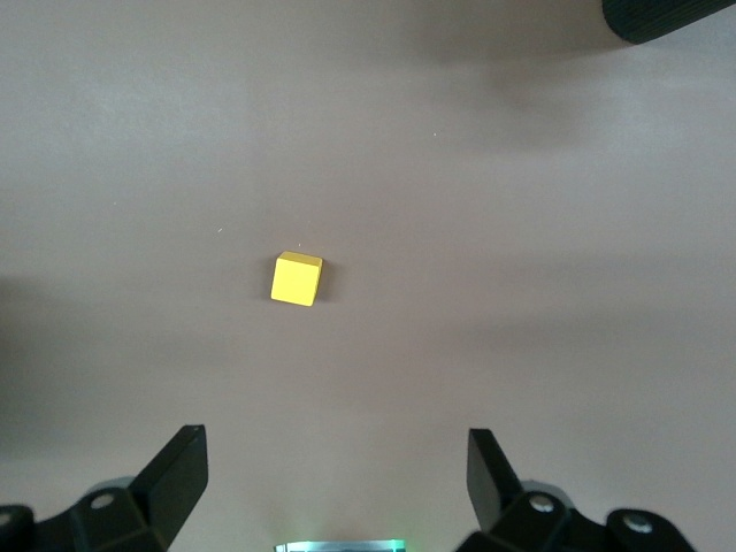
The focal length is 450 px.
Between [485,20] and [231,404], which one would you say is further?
[231,404]

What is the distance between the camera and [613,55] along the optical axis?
1.661 ft

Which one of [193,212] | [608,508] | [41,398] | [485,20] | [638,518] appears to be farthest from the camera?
[608,508]

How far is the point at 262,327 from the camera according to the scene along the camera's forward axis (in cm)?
58.1

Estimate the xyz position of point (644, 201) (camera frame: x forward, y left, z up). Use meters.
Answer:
(0.547, -0.339, 0.094)

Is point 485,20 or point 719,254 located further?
point 719,254

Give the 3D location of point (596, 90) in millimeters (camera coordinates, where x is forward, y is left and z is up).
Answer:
(515, -263, 219)

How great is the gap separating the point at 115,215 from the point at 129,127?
10.8 centimetres

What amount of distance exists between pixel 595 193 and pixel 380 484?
0.491 meters

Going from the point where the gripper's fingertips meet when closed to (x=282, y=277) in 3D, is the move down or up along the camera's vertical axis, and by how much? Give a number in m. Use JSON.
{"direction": "up", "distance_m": 0.060}

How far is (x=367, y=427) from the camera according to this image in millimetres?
619

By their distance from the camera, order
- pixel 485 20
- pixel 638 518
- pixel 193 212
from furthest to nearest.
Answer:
pixel 193 212 → pixel 485 20 → pixel 638 518

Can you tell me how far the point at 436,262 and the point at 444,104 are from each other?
18.9 cm

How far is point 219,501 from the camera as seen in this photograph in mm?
646

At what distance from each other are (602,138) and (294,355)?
0.468 metres

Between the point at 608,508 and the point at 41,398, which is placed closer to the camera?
the point at 41,398

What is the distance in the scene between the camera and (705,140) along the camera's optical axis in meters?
0.530

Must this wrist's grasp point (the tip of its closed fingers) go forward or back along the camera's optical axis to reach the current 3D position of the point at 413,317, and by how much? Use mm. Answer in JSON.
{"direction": "forward", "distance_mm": 416}

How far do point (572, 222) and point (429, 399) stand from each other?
0.296 m

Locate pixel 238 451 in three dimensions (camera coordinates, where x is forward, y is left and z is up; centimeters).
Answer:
(62.6, 18.7, -24.5)

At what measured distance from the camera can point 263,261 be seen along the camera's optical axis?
0.560 metres

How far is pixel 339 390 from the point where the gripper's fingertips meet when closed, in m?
0.451

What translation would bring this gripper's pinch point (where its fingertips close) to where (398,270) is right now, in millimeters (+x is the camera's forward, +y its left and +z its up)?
(401, -46, 69)

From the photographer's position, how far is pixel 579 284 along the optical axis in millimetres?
572

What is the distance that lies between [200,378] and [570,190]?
53.7 centimetres

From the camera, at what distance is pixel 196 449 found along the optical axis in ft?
0.469

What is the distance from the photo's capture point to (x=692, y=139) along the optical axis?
53.0 centimetres
